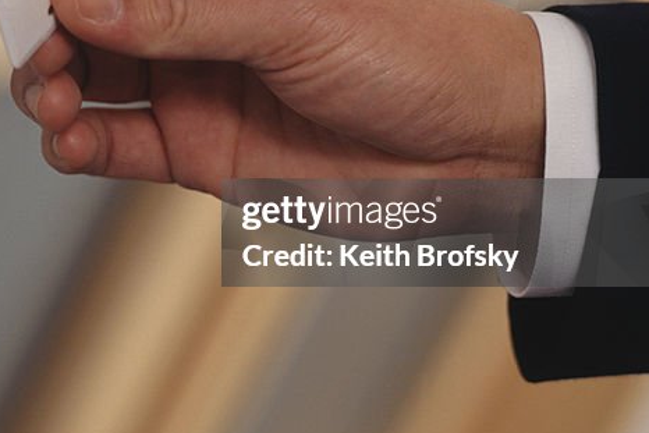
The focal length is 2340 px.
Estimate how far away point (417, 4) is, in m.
0.745
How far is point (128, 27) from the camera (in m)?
0.660
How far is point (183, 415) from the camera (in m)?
0.996
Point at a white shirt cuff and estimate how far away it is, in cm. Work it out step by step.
Position in the image: (563, 159)
Edge pixels: (552, 295), (571, 21)
Span in the image = sqrt((571 - 552)^2 + (295 - 21)^2) = 275 px
Actual span: about 9.2 cm
Distance from the camera = focal length * actual span / span in the image = 2340 * 9.2 / 275 = 78.3 cm
